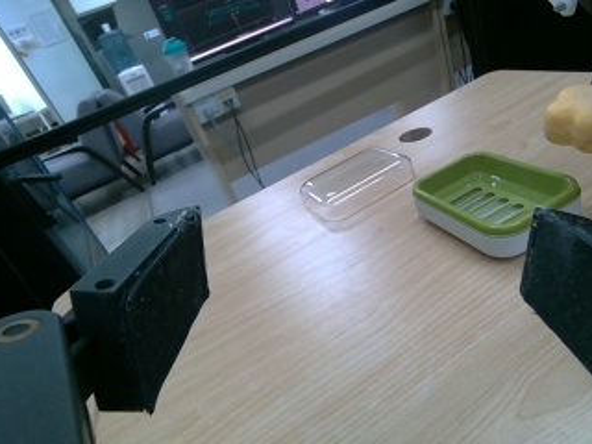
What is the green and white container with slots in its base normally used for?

Holding a bar of soap

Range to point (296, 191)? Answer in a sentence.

Along the camera's viewing axis, point (296, 191) is 0.582 m out.

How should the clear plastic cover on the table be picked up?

Gently by its sides, without squeezing hard

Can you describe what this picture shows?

A gripper's two dark jaws are over a light wooden table with a green and white slotted dish, a clear plastic cover and a yellowish lumpy object at the right edge, with chairs and a screen in the background.

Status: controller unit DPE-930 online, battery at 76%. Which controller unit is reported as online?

The controller unit reported as online is DPE-930.

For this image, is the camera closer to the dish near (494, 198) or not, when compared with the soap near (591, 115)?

Nope.

